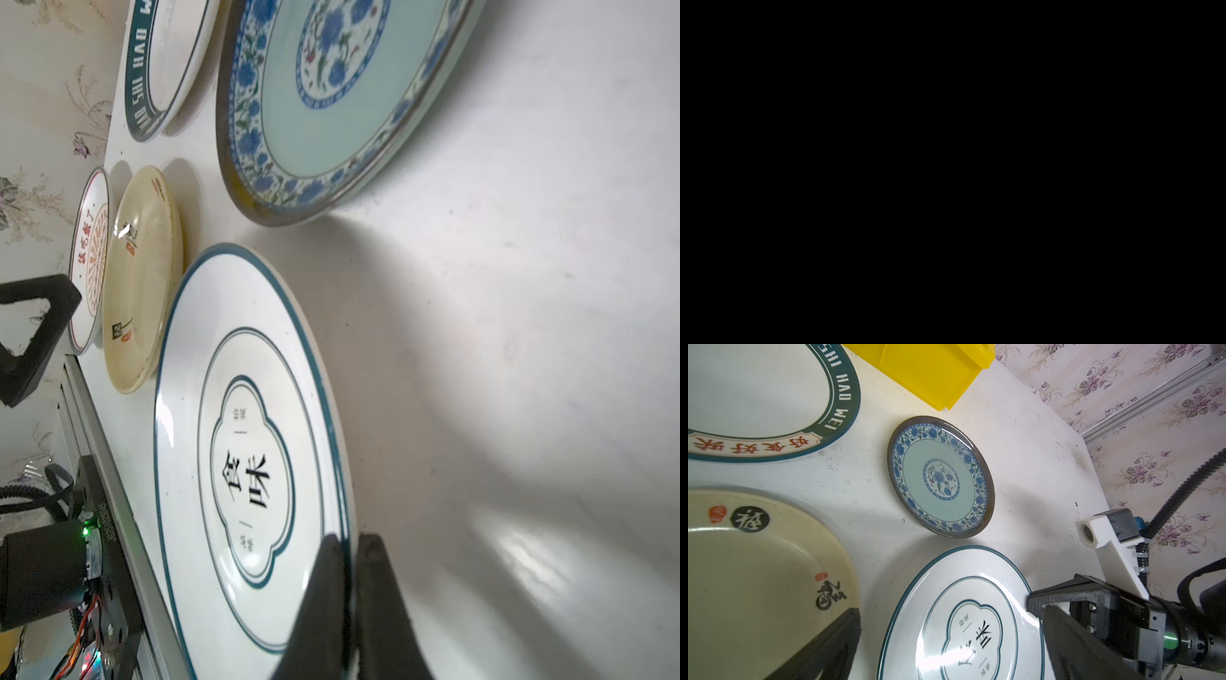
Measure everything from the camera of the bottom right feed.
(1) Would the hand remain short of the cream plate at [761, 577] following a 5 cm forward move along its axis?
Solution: No
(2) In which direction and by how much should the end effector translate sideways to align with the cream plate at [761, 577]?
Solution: Left 12.2 cm
